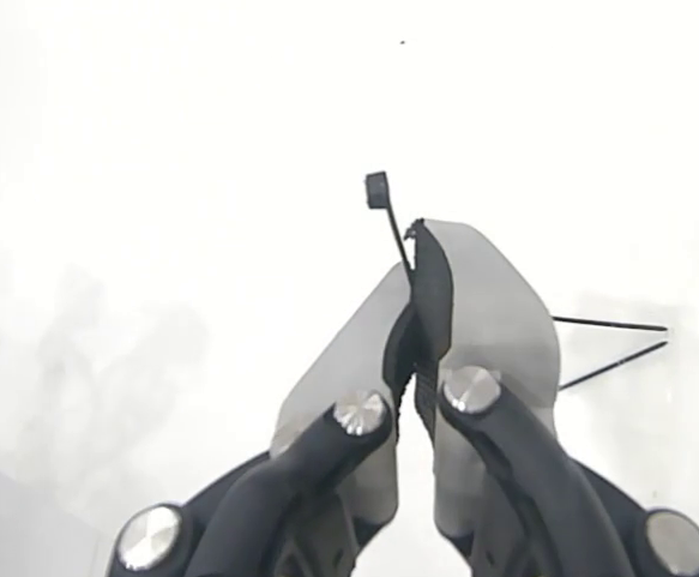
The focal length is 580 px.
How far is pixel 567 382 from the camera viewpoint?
9.91 inches

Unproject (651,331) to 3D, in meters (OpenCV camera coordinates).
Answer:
(0.143, 0.019, 0.233)

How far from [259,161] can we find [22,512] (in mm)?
1614

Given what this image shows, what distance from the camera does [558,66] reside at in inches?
10.42

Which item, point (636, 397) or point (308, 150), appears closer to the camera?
point (636, 397)

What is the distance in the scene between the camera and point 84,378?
43.8 cm

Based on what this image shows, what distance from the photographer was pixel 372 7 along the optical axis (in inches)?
12.97

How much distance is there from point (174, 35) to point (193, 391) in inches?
10.42

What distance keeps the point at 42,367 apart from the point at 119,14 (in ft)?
0.949

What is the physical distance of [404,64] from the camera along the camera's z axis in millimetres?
314

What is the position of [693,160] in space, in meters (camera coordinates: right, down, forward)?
(0.162, -0.060, 0.227)

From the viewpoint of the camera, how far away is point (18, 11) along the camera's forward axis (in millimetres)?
535

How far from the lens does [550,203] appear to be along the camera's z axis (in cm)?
26.2

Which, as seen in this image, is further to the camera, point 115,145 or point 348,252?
point 115,145

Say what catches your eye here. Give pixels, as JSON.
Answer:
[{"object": "thin dark strand", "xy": [612, 323]}, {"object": "zip tie", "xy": [391, 218]}]

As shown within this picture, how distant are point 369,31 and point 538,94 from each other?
11.9 centimetres

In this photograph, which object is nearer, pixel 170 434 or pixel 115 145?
pixel 170 434

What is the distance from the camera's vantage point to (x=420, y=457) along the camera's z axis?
0.289m
